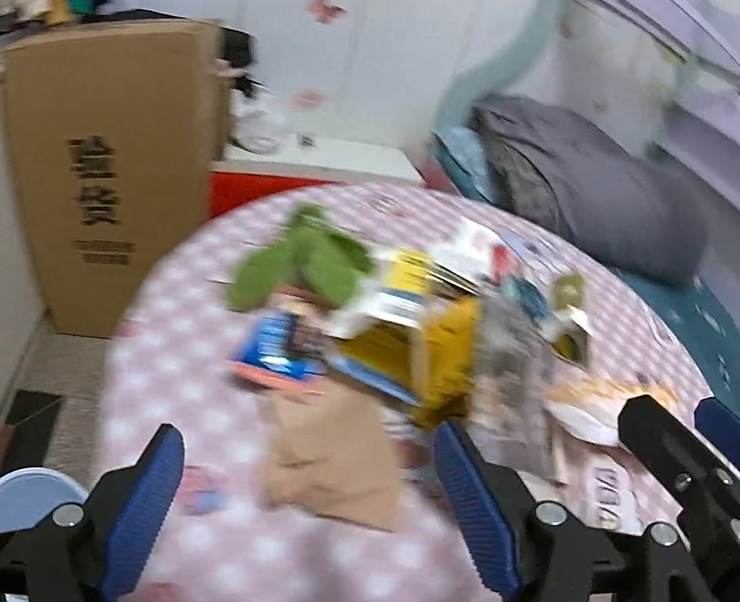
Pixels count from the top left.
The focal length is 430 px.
Give me the range from the camera to the spot at <342, 488>.
=> 19.9 cm
Please compute the straight-line distance between the spot at <635, 201> and the spot at <142, 246>.
=> 138.0 cm
Roughly how far is the spot at <615, 135> from the spot at <293, 411> in the actual scene?
=> 205.1 cm
Length of the straight line joining the spot at <342, 488> and the spot at <225, 51>?
=> 128.3 cm
distance camera the spot at <635, 201>
=> 110.3 cm
Quick one: depth of the spot at <142, 246>?
=> 89.3 cm
